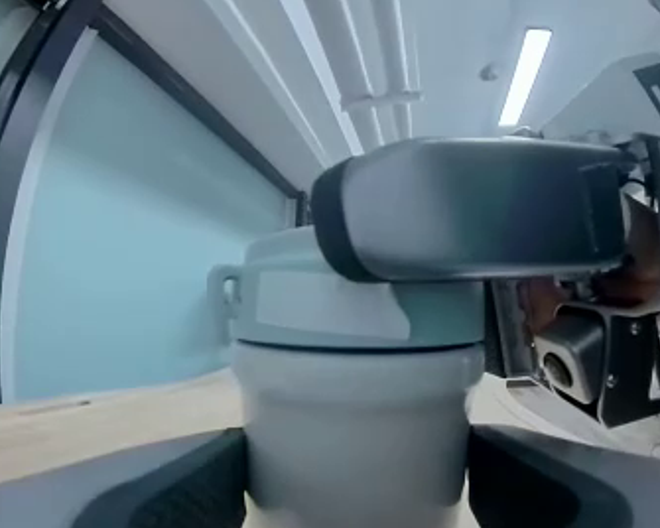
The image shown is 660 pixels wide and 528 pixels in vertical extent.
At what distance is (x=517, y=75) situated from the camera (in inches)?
79.63

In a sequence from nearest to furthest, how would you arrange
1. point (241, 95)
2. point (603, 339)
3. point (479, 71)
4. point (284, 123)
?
point (603, 339), point (241, 95), point (284, 123), point (479, 71)

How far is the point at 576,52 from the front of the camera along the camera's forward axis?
2.06 meters

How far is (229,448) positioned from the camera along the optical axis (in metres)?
0.07

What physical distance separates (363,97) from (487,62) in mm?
1951

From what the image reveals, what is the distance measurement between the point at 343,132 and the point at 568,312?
1964 mm

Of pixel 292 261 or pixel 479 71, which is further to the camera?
pixel 479 71

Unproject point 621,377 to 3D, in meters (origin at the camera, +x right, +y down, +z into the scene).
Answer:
(0.117, 0.044, 0.083)

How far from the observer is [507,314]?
5.65 inches

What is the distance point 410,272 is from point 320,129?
6.225 ft

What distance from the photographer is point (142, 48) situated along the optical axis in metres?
0.86

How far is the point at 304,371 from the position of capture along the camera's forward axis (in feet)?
0.21

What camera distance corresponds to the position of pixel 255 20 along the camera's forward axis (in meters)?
1.02

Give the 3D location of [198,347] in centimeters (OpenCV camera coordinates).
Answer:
(-57.5, 35.4, 120.6)

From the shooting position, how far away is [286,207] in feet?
7.06

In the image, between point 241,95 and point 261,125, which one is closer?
point 241,95

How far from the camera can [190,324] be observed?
1178 mm

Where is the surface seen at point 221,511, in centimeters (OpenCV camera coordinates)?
(-3.2, 6.8, 6.5)

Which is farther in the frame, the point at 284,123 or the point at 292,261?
the point at 284,123

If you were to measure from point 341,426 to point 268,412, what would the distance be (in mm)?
21

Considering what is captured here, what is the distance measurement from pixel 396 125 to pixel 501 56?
174.2 cm

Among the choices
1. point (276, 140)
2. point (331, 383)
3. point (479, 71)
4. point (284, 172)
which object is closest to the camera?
point (331, 383)

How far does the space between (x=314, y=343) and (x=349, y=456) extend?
0.03m
